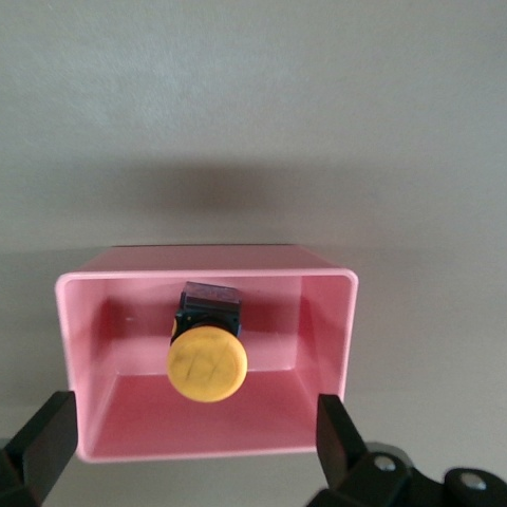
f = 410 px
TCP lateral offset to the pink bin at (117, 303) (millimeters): left 60
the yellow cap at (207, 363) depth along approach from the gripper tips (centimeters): 3.1
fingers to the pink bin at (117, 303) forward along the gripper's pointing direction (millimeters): 107
